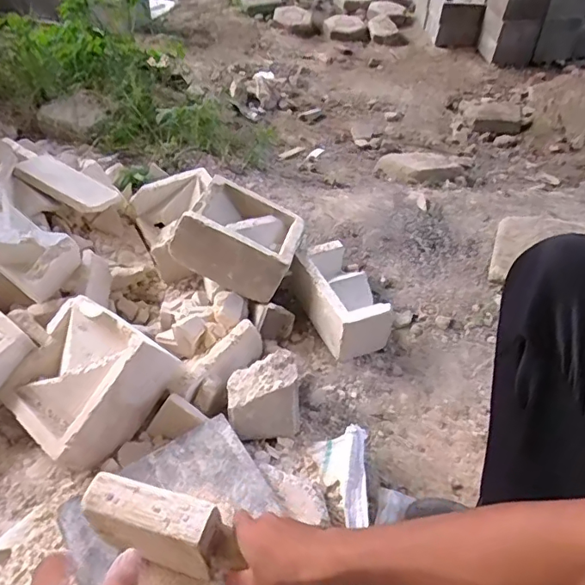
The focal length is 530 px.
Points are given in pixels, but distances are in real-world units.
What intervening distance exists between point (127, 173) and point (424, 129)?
121.1 cm

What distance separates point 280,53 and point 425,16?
697mm

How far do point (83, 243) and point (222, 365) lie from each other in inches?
19.37

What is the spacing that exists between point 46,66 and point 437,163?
1.178 m

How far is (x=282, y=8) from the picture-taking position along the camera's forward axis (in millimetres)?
2622

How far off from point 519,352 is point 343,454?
0.373 metres

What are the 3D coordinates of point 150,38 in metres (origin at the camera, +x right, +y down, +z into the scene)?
(-0.591, -1.056, 2.186)

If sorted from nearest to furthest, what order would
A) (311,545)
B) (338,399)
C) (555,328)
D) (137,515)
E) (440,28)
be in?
(555,328) → (311,545) → (137,515) → (338,399) → (440,28)

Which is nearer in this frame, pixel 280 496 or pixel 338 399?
pixel 280 496

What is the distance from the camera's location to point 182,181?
1132 mm

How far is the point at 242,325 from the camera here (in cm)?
85.9

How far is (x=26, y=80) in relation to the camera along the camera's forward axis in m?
1.557

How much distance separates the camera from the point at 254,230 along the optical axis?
932 mm

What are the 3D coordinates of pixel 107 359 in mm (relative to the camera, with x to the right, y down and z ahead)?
(-266, 96, 756)

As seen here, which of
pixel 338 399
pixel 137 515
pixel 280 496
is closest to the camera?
pixel 137 515

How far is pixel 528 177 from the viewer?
1678 millimetres

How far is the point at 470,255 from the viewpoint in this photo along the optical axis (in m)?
1.095

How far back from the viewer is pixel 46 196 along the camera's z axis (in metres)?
1.079

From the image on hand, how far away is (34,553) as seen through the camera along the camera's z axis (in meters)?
0.653

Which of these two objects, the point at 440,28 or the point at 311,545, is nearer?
the point at 311,545

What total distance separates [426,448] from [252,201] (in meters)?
0.545

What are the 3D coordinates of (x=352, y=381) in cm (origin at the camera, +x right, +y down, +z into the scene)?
(10.1, 15.0, 88.5)

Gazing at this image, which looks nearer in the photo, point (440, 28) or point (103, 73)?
point (103, 73)
